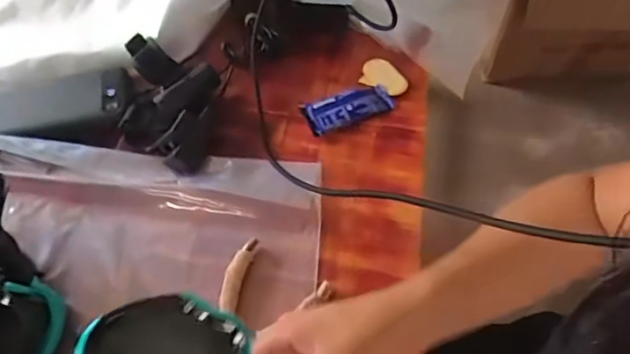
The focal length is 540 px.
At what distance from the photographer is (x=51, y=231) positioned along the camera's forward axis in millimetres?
531

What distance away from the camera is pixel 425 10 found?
24.39 inches

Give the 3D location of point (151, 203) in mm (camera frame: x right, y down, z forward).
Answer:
(-157, 26, 522)

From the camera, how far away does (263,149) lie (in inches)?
21.89

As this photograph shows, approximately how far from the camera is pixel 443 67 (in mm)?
611

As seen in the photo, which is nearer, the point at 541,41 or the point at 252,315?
the point at 252,315

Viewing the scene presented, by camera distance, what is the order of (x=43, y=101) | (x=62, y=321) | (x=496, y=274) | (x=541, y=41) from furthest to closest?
1. (x=541, y=41)
2. (x=43, y=101)
3. (x=62, y=321)
4. (x=496, y=274)

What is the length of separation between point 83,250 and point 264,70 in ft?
0.867

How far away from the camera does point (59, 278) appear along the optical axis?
0.498 metres

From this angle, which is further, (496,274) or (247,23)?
(247,23)

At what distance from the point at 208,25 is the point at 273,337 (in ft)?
1.298

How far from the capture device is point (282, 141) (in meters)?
0.567

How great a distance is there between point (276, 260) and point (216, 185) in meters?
0.093

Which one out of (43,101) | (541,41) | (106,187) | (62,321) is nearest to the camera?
(62,321)

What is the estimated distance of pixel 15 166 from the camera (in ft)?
1.797

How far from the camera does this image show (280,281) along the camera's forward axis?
1.617 feet

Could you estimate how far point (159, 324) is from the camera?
28.6 cm

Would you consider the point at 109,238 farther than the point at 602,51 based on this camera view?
No

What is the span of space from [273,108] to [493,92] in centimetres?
104.5

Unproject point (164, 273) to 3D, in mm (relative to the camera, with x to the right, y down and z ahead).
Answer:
(-139, 88, 502)

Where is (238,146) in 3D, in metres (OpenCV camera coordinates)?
(-0.079, -0.031, 0.555)

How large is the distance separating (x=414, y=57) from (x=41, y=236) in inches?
16.91

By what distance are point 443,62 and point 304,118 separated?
0.569 feet
